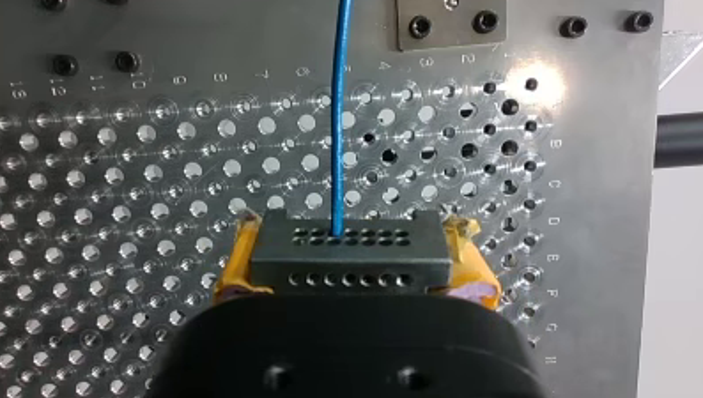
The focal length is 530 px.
Input: Distance from the surface at (517, 52) to the surface at (507, 243), in centimetres? Answer in JSON.
Output: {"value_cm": 9.7}
Input: Report the depth value at the surface at (507, 243). Measure in centimetres. Answer in JSON.
Output: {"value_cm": 28.4}
Input: Estimate how far from the lens the surface at (517, 52) is. Measure in centimetres. Answer in JSON.
Output: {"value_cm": 26.1}
Input: What's the distance to the surface at (208, 280) from the camera position, in centimetres? Answer in JSON.
Output: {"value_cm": 28.9}
Input: Camera-to-surface at (84, 347) range, in centimetres? Answer in JSON.
Output: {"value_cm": 29.7}
Input: Find the real distance, not the image one, between the surface at (84, 347) and the surface at (618, 220). Measure in centimetres. Answer in JSON.
Output: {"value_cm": 29.9}
